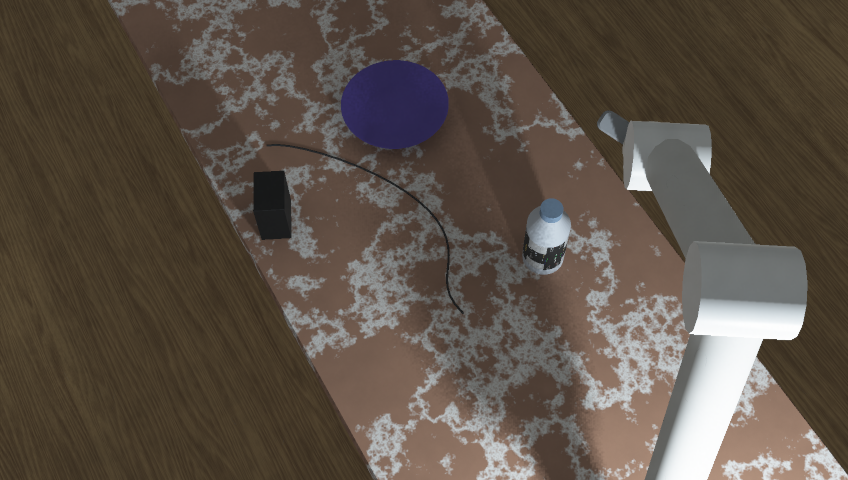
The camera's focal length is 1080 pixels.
What is the distance between the camera and the bottle seen at (546,237)?
=> 143 centimetres
distance camera the plate seen at (394,104)
=> 165 centimetres
How far from the camera would you say the surface at (712,299) is?
=> 81 centimetres
